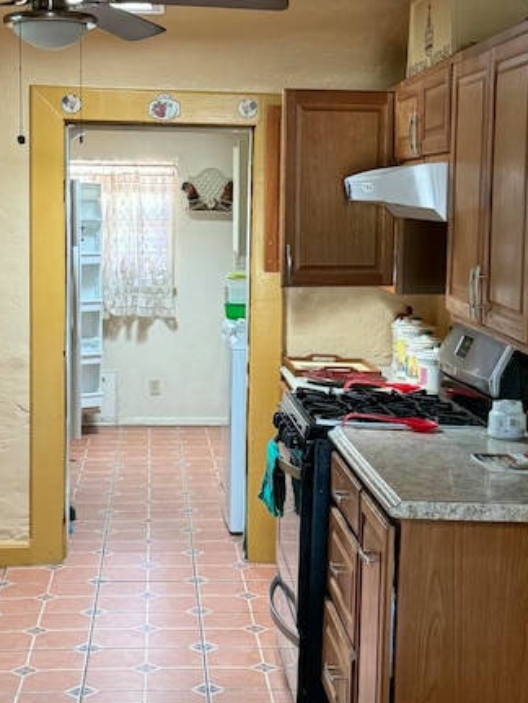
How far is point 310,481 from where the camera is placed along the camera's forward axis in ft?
11.6

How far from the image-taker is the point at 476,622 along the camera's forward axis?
2.63 metres

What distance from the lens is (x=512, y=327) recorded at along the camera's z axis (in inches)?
111

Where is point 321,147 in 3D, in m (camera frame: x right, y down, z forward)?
(0.22, -0.79, 4.33)

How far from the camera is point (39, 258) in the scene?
16.5 ft

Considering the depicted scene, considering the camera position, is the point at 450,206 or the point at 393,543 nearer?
the point at 393,543

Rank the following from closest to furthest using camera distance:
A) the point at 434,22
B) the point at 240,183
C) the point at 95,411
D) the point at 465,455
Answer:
the point at 465,455
the point at 434,22
the point at 240,183
the point at 95,411

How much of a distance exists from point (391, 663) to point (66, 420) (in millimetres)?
2818

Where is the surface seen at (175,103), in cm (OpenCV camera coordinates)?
(-39, -110, 498)

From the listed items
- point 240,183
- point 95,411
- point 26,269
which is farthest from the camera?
point 95,411

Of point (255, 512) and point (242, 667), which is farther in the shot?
point (255, 512)

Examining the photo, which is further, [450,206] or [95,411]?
[95,411]

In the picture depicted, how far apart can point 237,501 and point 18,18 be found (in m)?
2.93

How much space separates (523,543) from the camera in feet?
8.57

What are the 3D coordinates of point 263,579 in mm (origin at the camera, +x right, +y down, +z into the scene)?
(-4, 998, 4989)

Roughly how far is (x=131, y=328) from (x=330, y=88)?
3.85 meters

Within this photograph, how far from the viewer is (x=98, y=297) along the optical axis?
26.4 feet

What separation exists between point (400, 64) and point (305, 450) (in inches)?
88.5

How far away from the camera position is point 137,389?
8.41m

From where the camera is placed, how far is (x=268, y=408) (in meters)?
5.20

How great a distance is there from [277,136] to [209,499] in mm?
2255

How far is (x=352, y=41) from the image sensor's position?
4983 mm

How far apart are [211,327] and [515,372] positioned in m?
4.70
